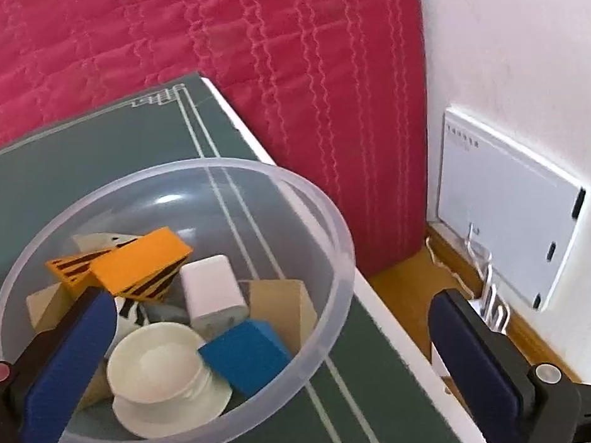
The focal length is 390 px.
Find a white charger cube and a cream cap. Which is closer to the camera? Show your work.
White charger cube: pixel (210, 287), depth ≈ 20.1 cm
Cream cap: pixel (166, 375), depth ≈ 15.8 cm
Depths: 15.8 < 20.1
Closer: cream cap
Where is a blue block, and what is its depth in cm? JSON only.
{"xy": [248, 353], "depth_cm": 16.0}
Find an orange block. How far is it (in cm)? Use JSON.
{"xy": [144, 256], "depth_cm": 21.6}
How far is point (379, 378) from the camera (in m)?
0.164
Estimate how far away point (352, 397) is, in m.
0.159
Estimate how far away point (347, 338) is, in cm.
18.7
